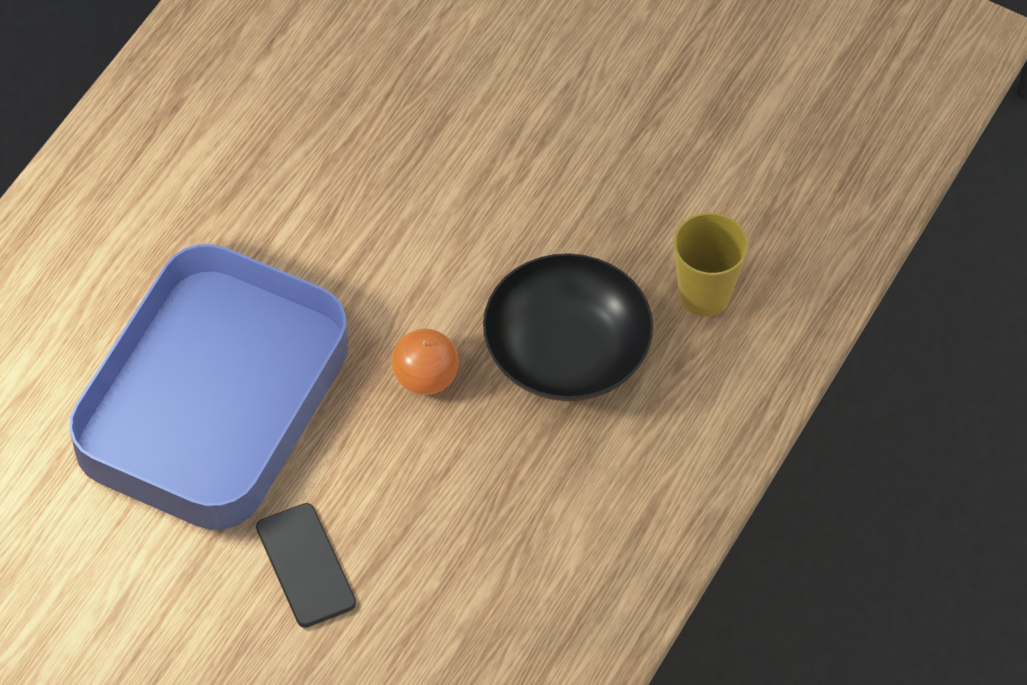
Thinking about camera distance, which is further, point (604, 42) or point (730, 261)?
point (604, 42)

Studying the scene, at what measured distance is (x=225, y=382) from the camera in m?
3.420

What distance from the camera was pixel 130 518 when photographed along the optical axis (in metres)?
3.329

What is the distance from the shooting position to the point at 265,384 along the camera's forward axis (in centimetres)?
341.9

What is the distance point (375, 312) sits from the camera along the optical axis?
11.404 feet

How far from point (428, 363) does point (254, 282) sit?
0.261m

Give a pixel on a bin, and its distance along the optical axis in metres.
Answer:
(209,386), 3.417 metres

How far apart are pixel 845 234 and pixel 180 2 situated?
89.6 centimetres

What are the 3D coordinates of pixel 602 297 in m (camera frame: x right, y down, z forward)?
(0.105, -0.053, 3.468)

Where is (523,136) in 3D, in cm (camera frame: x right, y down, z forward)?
(1.2, -25.5, 361.1)

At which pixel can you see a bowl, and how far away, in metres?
[568,326], 3.463 metres

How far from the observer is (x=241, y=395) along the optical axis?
341.1 cm

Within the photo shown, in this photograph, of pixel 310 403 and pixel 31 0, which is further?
pixel 31 0

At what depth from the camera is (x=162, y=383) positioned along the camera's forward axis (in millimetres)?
3419

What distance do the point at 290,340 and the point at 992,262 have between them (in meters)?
1.334

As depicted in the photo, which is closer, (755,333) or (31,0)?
(755,333)

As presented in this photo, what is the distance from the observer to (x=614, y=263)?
11.532 feet

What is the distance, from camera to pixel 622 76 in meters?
3.660

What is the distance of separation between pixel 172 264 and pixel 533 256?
432 millimetres
